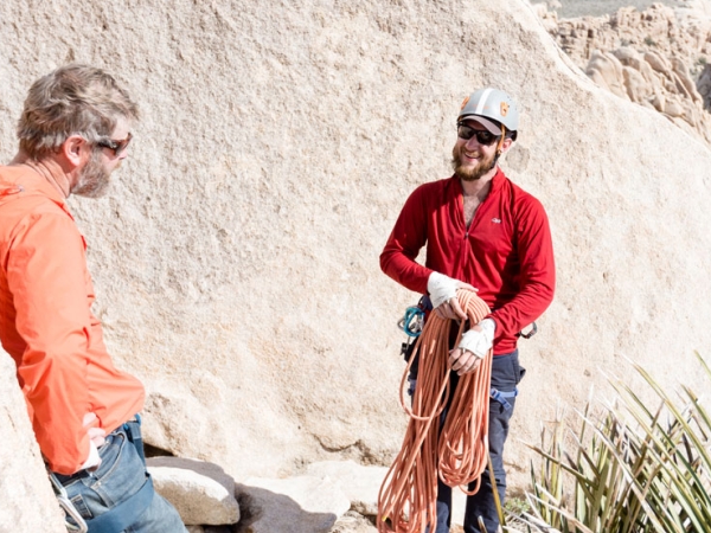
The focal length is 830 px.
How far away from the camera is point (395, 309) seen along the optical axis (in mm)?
3779

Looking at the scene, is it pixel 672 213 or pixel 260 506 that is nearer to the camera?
pixel 260 506

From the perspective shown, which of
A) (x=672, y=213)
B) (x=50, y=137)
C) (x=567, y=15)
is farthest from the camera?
(x=567, y=15)

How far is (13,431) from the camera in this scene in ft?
4.56

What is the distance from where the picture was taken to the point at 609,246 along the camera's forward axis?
3772 mm

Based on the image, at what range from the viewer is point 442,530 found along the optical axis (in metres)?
2.81

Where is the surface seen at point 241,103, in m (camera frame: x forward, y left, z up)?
(3.77, 0.51, 0.73)

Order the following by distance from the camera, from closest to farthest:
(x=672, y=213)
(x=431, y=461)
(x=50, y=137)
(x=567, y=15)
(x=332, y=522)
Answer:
1. (x=50, y=137)
2. (x=431, y=461)
3. (x=332, y=522)
4. (x=672, y=213)
5. (x=567, y=15)

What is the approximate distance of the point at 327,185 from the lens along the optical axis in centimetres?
378

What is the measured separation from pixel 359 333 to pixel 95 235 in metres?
1.23

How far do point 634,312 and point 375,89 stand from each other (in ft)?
5.14

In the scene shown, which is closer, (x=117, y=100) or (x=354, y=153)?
(x=117, y=100)

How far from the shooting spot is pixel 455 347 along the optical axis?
2505mm

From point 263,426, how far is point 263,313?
0.50 meters

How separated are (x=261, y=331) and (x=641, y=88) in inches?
516

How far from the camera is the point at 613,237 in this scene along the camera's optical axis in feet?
12.4

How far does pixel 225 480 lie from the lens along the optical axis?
10.8 ft

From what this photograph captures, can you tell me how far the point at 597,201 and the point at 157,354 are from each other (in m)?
2.10

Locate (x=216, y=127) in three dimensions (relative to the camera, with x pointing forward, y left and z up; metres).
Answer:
(3.77, 0.62, 0.62)

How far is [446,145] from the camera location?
382 cm

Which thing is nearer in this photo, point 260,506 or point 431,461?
point 431,461

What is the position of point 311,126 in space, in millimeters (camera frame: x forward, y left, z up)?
(3790, 199, 634)

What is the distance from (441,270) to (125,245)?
5.45 feet
